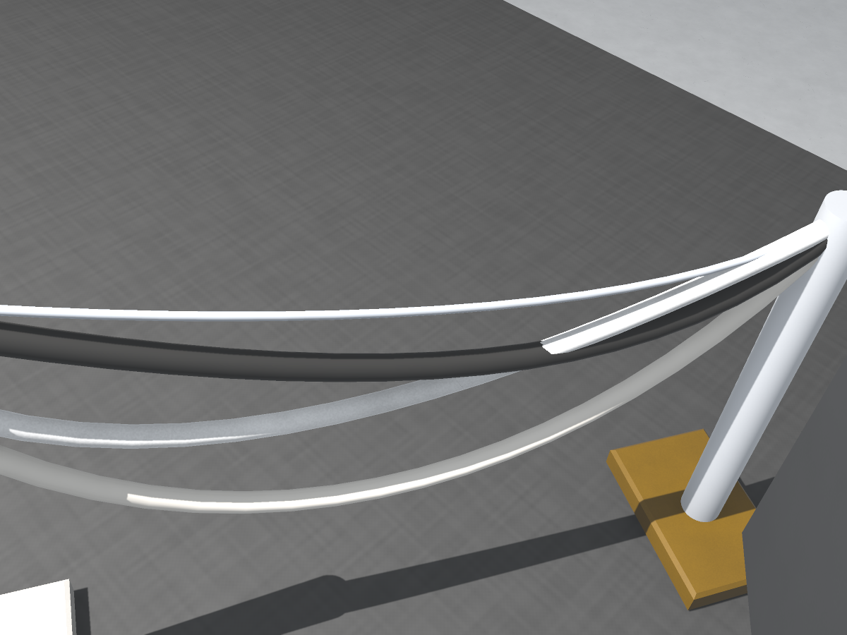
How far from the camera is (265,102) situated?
2.507 ft

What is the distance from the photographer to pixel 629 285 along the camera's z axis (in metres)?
0.338

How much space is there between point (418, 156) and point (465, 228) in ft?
0.306

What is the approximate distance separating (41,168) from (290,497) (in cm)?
43.3

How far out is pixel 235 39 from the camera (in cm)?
83.5

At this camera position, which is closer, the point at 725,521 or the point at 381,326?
the point at 725,521

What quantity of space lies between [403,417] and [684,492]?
163 millimetres

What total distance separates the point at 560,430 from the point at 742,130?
499mm

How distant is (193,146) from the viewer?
2.341ft

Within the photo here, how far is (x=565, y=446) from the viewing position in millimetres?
531

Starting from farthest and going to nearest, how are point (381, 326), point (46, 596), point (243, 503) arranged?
point (381, 326)
point (46, 596)
point (243, 503)

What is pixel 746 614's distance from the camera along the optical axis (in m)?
0.464

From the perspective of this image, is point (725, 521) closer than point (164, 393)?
Yes

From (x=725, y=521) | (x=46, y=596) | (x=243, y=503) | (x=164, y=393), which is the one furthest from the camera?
(x=164, y=393)

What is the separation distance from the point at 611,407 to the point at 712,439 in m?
0.092

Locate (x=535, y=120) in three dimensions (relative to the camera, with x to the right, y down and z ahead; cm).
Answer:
(9.5, -16.8, 77.4)

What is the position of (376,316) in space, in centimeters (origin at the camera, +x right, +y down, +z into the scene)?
(-1.6, 0.0, 30.5)

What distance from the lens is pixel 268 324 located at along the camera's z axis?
58.4 centimetres

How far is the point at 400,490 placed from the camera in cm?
38.0

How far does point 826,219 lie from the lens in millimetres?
347

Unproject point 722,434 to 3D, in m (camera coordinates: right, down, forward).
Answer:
(0.144, 0.056, 0.440)

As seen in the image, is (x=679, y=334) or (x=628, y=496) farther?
(x=679, y=334)

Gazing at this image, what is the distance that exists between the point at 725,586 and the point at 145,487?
11.50 inches
